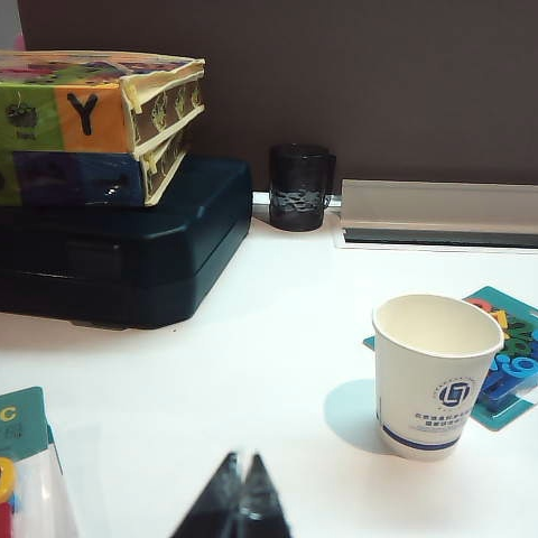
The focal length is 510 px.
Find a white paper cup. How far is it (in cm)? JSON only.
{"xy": [437, 342], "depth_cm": 34.0}
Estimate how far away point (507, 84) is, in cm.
66.0
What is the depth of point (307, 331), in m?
0.448
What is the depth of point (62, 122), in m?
0.401
